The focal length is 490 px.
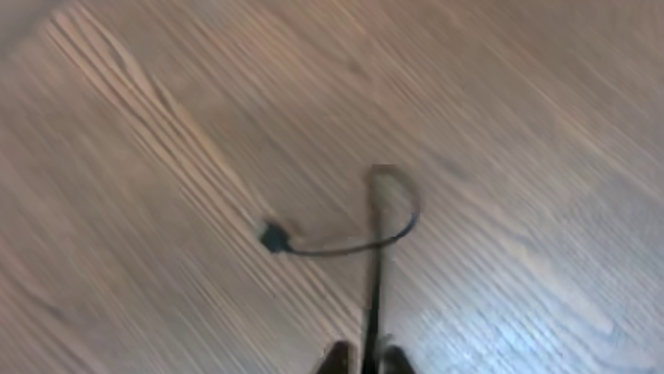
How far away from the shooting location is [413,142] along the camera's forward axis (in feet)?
1.20

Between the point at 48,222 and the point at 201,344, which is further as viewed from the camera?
the point at 48,222

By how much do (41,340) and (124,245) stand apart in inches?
3.55

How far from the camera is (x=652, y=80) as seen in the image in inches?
13.86

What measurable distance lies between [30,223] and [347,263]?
24.5cm

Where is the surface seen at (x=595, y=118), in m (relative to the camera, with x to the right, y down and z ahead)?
(0.199, -0.052, 0.353)

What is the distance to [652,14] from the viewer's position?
0.36 m

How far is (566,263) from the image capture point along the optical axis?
33.7cm

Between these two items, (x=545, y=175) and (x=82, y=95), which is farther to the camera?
(x=82, y=95)

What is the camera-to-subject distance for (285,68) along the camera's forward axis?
38.9 cm

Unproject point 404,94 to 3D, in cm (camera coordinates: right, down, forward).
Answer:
(5.6, -7.1, 37.4)

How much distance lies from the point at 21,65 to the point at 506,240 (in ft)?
1.34

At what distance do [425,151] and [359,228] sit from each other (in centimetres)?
7.6

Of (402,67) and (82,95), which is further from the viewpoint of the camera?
(82,95)

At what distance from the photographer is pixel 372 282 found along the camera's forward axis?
1.155 ft

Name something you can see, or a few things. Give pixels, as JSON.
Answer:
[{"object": "loose strand", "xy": [375, 272]}]

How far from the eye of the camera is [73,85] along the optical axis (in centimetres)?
40.8

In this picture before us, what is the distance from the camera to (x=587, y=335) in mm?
327
